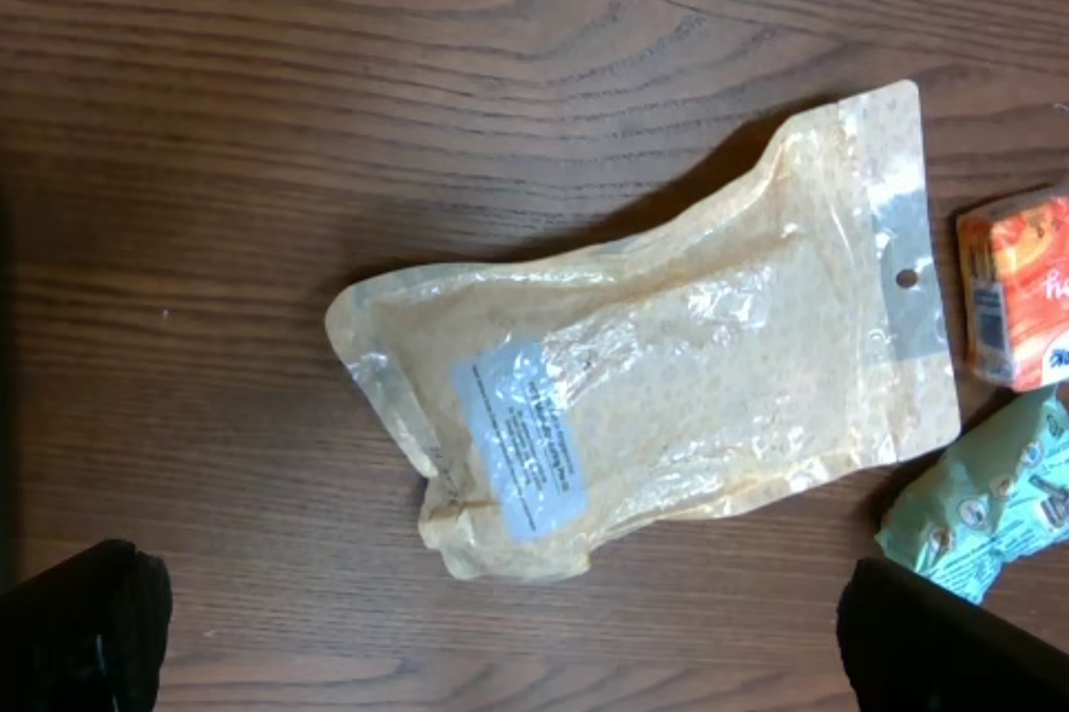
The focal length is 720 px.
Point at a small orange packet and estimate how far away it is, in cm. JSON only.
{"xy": [1041, 239], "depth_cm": 27.7}
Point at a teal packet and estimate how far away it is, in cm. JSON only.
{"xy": [1008, 496], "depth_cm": 29.4}
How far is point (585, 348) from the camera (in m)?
0.254
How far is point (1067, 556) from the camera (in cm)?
34.9
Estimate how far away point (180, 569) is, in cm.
29.7
